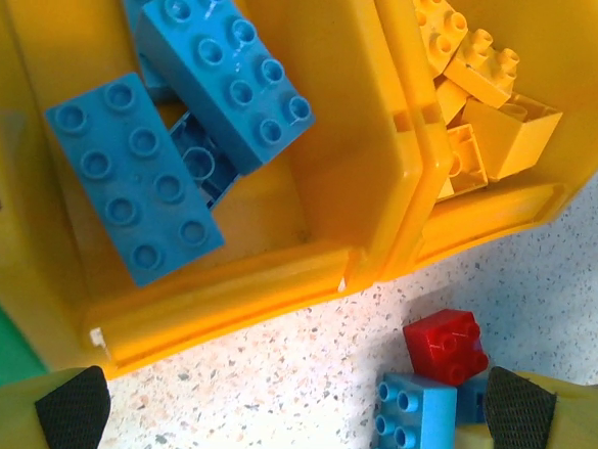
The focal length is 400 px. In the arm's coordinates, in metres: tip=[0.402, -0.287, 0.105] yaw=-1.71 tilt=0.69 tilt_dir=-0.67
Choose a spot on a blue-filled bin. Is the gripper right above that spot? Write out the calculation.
Blue-filled bin: pixel (271, 285)
Where the gripper would land: (218, 342)
Offset right in the picture ≈ 0.010 m
Offset up in the picture ≈ 0.025 m
Picture right, in the arm's axes = (cos(yaw), sin(yaw)) = (cos(-1.71), sin(-1.71)) = (-0.139, -0.990)
Picture up, in the arm's axes = (-sin(yaw), cos(yaw)) = (0.990, -0.139)
Move = offset right × picture right + offset up × picture up = 0.010 × (-0.139, -0.990) + 0.025 × (0.990, -0.139) = (0.023, -0.013) m
Goal = tip + move = (0.402, -0.287) + (0.023, -0.013) = (0.425, -0.300) m
Length of the move = √(0.023² + (-0.013)²) = 0.026 m
Lined up (within 0.02 m)? 0.026 ≥ 0.02, so no
